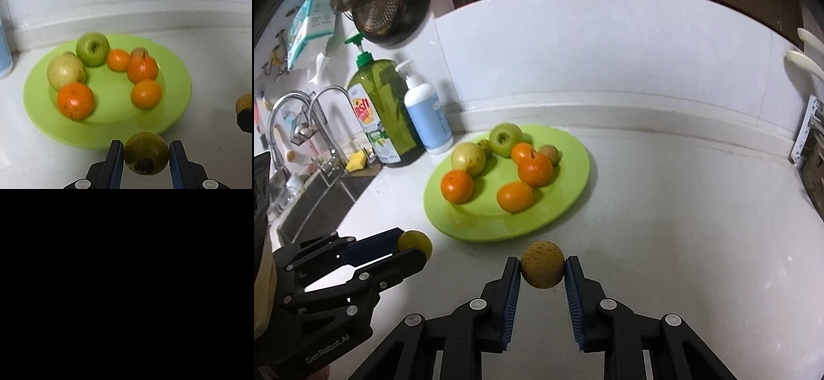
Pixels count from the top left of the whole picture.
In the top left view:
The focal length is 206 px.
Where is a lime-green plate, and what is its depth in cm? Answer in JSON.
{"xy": [175, 70], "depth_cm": 28.4}
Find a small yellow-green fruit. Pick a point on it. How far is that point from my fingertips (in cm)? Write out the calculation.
Where the fingertips would meet: pixel (145, 147), depth ≈ 13.1 cm
Small yellow-green fruit: pixel (146, 151), depth ≈ 11.4 cm
Forward = object depth - fingertip depth = 11.4 - 13.1 = -1.7 cm
Right of the fingertips ≈ 0.1 cm
Down from the fingertips ≈ -0.2 cm
Distance = sqrt(forward^2 + right^2 + down^2) = sqrt((-1.7)^2 + 0.1^2 + (-0.2)^2) = 1.7 cm
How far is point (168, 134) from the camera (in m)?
0.23
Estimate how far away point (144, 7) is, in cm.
37.6
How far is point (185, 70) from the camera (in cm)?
28.1
